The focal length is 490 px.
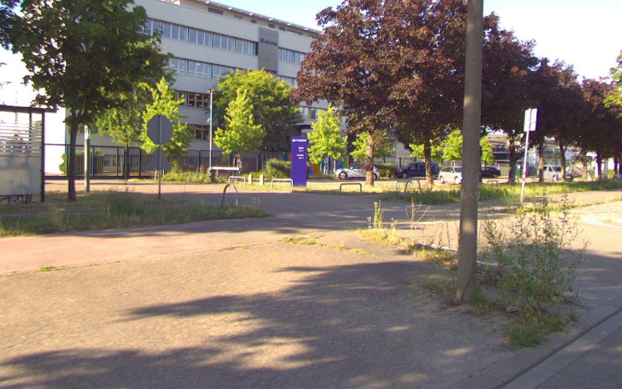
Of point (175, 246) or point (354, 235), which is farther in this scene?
point (354, 235)

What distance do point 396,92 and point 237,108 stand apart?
17.4m

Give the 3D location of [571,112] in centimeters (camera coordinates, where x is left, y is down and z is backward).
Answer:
(-2167, -675, -4408)

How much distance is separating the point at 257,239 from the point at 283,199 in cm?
803

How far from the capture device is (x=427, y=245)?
8.44 meters

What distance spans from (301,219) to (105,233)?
14.7ft

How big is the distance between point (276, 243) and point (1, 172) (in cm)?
1067

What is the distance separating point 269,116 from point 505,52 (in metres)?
26.0

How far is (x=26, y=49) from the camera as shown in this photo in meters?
10.9

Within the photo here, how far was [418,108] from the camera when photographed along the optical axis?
26010 mm

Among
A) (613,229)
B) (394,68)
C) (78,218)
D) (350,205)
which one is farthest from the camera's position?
(394,68)

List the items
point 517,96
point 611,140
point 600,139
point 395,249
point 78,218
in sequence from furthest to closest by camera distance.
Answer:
point 600,139, point 611,140, point 517,96, point 78,218, point 395,249

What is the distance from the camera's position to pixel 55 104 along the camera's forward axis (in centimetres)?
1371

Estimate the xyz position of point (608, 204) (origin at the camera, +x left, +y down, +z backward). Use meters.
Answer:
(-11.42, 0.33, -20.68)

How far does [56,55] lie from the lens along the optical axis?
13.3 m

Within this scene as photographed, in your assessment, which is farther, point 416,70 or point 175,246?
point 416,70

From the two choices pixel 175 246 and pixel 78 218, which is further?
pixel 78 218

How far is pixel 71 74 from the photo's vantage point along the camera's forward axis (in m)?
13.0

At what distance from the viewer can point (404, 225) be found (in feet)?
37.1

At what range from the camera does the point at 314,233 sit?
9523 millimetres

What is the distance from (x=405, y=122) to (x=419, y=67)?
7349 millimetres

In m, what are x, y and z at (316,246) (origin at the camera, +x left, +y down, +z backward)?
(-0.06, 0.83, -8.31)

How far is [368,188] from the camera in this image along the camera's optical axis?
23985 millimetres
